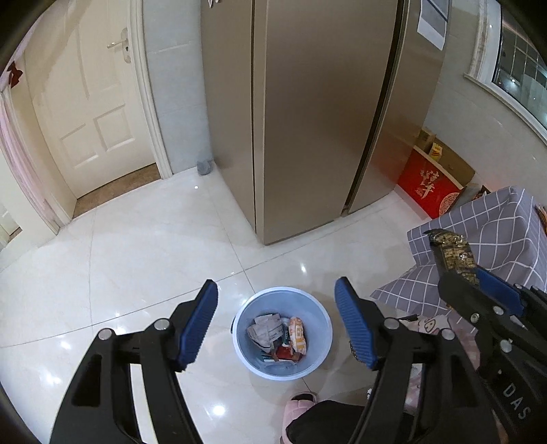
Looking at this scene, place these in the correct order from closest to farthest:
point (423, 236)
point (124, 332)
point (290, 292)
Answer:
1. point (423, 236)
2. point (290, 292)
3. point (124, 332)

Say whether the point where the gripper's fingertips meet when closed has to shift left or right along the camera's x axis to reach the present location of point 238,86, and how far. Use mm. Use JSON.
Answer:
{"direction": "left", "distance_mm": 108}

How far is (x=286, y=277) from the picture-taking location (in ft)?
2.729

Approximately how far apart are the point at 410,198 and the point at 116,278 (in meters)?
1.751

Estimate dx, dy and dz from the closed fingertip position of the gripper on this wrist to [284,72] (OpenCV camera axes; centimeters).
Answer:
(2.2, -38.2, 24.3)

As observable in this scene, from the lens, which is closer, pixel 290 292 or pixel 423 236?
pixel 423 236

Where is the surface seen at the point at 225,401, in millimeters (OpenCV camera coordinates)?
(-167, 584, 512)

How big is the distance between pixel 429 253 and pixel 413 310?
0.176 metres

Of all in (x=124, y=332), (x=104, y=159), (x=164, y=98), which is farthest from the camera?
(x=104, y=159)

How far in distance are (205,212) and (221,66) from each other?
27.38 inches

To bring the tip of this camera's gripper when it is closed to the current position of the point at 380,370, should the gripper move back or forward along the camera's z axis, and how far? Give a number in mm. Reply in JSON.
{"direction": "back", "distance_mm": 78}

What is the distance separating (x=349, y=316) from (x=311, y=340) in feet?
1.933

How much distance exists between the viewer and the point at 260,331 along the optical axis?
0.580 metres

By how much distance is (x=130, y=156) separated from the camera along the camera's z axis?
113.9cm

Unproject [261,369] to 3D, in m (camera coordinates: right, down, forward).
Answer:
(-0.040, 0.422, 0.525)

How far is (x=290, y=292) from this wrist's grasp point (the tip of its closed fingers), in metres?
0.430

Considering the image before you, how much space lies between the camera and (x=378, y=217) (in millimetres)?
1063

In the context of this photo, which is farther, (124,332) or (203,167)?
(203,167)

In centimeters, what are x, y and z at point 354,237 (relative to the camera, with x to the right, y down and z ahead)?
(38.5, 4.7, 97.0)

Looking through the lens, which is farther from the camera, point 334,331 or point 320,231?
point 320,231

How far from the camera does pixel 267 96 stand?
1.344 ft

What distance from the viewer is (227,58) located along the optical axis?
488 millimetres

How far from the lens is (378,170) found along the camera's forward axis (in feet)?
2.870

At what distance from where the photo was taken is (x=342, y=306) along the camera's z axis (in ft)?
0.341

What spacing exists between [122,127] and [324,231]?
138.2 centimetres

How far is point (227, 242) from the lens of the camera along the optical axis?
0.922 m

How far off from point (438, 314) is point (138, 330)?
949 millimetres
